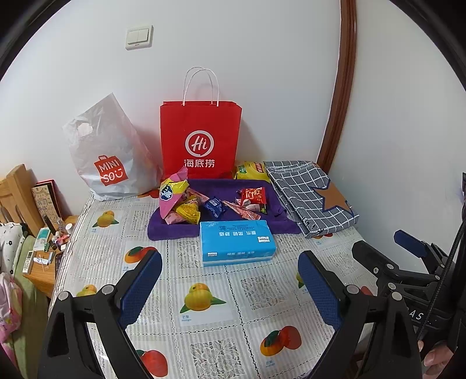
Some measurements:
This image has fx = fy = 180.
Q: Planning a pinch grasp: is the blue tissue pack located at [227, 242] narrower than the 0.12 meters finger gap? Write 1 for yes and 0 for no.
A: 1
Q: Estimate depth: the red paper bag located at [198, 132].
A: 0.474 meters.
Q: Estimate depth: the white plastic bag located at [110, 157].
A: 0.395 meters.
